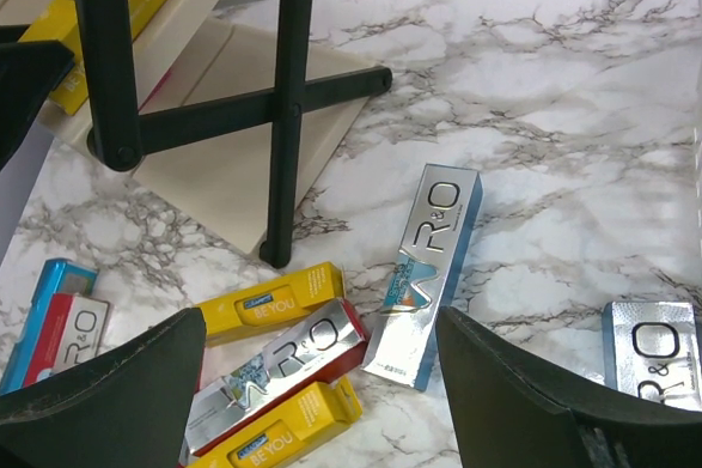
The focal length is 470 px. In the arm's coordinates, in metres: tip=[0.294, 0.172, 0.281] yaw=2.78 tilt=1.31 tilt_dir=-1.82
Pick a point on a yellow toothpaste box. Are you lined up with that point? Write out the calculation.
Yellow toothpaste box: at (72, 90)
Going straight down, the gripper lands at: (462, 404)
Error right in the picture ≈ -0.181 m
Error up in the picture ≈ 0.175 m
Picture right, in the arm's axes = (cos(yaw), sin(yaw)) = (cos(2.78), sin(2.78)) = (-0.935, 0.354)
Picture up, in the arm's axes = (-sin(yaw), cos(yaw)) = (-0.354, -0.935)
Move = error right × picture right + error up × picture up = -0.181 × (-0.935, 0.354) + 0.175 × (-0.354, -0.935) = (0.107, -0.228) m
Target = tip + move = (0.294, 0.172) + (0.107, -0.228) = (0.401, -0.056) m
Distance to move = √(0.107² + (-0.228)²) = 0.252 m
Lined up (within 0.02 m)? 0.252 ≥ 0.02, so no
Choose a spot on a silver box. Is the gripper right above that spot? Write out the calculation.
Silver box: at (401, 353)
Going straight down, the gripper lands at: (462, 404)
Error right in the picture ≈ -0.036 m
Error up in the picture ≈ 0.036 m
Picture right, in the arm's axes = (cos(yaw), sin(yaw)) = (cos(2.78), sin(2.78)) = (-0.935, 0.354)
Picture up, in the arm's axes = (-sin(yaw), cos(yaw)) = (-0.354, -0.935)
Move = error right × picture right + error up × picture up = -0.036 × (-0.935, 0.354) + 0.036 × (-0.354, -0.935) = (0.021, -0.046) m
Target = tip + move = (0.294, 0.172) + (0.021, -0.046) = (0.315, 0.126) m
Distance to move = √(0.021² + (-0.046)²) = 0.051 m
Lined up (within 0.02 m)? 0.051 ≥ 0.02, so no
